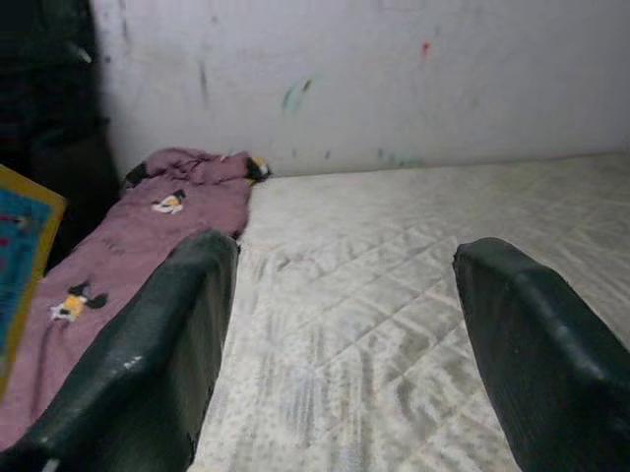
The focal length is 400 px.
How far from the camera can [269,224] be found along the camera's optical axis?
1.110 metres

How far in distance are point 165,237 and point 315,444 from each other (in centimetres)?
70.0

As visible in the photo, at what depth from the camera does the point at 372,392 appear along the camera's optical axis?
22.90 inches

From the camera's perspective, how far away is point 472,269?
0.308ft

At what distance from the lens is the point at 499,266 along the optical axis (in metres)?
0.082

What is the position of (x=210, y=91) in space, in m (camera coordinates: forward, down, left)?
(1.358, -0.475, 0.349)

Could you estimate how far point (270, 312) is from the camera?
771 millimetres

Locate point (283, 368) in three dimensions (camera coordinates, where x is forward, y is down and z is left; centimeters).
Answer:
(64.0, 21.7, 4.6)

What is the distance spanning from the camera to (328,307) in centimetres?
76.4

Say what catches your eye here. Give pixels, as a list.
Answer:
- white wall [394,68]

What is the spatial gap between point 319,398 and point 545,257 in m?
0.583

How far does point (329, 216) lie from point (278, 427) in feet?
2.151

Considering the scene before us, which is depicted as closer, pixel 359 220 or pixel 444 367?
pixel 444 367

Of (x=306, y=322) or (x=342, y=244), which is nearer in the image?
(x=306, y=322)

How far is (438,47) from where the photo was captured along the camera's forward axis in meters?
1.249

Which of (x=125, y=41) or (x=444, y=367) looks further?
(x=125, y=41)

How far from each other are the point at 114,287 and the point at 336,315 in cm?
48.5

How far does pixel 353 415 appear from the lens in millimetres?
551
